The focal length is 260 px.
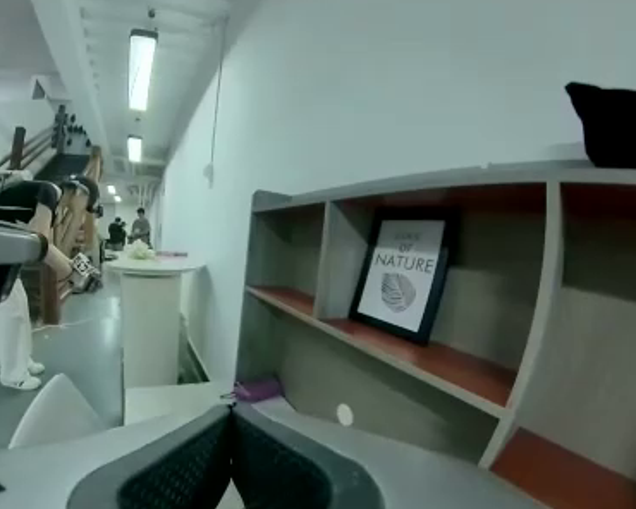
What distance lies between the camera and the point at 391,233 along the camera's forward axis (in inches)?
18.75

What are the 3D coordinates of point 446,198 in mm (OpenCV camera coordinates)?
(168, -72, 345)

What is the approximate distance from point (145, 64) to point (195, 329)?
200.7 cm

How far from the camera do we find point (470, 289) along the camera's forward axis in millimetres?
376

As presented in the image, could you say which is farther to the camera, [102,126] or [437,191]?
[102,126]

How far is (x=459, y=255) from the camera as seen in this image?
1.294 ft

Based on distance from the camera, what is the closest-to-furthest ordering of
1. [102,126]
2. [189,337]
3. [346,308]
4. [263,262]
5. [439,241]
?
1. [439,241]
2. [346,308]
3. [263,262]
4. [189,337]
5. [102,126]

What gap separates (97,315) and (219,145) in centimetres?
210.0

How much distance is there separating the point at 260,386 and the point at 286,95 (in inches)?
36.67

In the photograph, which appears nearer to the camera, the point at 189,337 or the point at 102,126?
the point at 189,337

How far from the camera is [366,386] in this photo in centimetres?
49.0

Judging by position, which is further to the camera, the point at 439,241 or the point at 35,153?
the point at 35,153

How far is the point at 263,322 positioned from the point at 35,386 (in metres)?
1.374

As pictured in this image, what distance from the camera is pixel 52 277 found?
4.749ft

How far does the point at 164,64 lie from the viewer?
6.142 feet

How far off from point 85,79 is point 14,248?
112.85 inches

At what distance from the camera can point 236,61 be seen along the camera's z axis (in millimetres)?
1273

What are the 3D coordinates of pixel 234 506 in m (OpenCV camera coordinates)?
(-0.111, 0.441, 0.321)

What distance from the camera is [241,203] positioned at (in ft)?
3.528

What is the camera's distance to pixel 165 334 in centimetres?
103.5

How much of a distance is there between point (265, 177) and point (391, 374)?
736 mm

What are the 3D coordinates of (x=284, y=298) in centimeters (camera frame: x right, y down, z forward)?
(-7.3, 9.9, 58.5)

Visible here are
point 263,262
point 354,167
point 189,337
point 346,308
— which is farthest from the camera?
point 189,337
